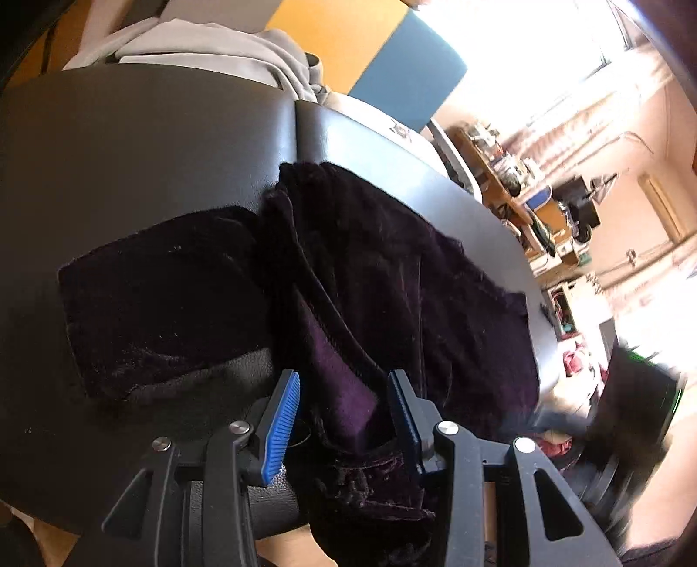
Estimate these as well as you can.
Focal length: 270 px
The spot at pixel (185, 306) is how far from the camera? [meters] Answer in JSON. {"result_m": 0.158}
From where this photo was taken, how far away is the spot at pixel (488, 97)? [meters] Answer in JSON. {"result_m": 1.047}
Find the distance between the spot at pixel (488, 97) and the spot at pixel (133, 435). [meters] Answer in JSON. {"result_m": 1.859}
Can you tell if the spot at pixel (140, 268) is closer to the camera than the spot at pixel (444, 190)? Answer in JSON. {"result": true}
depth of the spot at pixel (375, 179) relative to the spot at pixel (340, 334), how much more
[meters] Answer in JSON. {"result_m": 0.209}
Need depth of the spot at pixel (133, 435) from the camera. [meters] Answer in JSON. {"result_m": 0.111}
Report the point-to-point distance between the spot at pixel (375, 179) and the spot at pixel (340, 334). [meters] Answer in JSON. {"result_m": 0.298}
